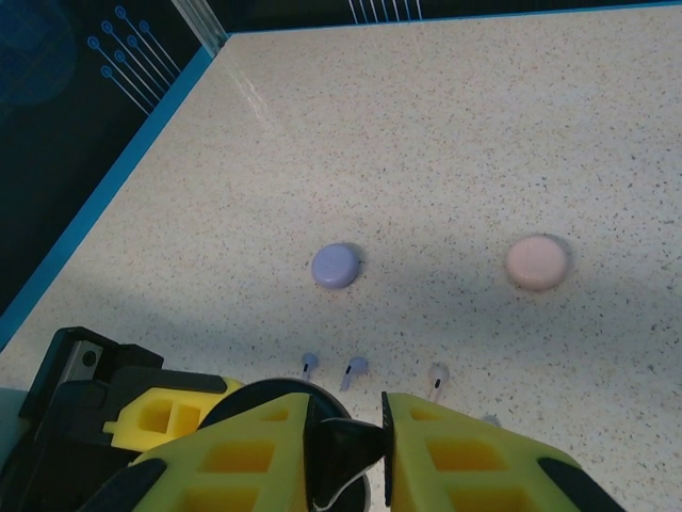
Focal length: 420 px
Which is the more faraway one, the table seen at (448, 128) or pixel (455, 25)?
Looks like pixel (455, 25).
Which is the more faraway one, the lilac case seen at (336, 266) or the pink earbud seen at (437, 373)?
Looks like the lilac case.
Which is the more faraway one, pixel (646, 110) or pixel (293, 162)?
Looks like pixel (293, 162).
Which is the more faraway one, pixel (140, 283) or pixel (591, 329)?
Looks like pixel (140, 283).
Could you estimate how far pixel (218, 451) is from the camera?
Around 69 mm.
